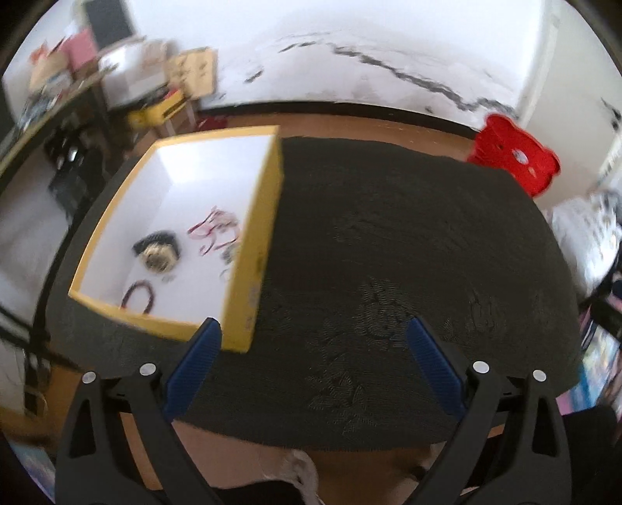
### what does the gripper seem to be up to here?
it looks like it's sorting small accessories into or out of a box, though it isn't holding anything right now.

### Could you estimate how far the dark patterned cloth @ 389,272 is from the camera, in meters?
0.323 m.

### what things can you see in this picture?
there's an open box with a few small items in it, a dark cloth-covered surface, a red plastic stool or basket-like thing, a white plastic bag, a cluttered shelf and two gripper fingers with blue pads.

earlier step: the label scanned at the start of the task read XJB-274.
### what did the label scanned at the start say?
the label read XJB-274.

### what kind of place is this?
a cluttered room in a home, it seems

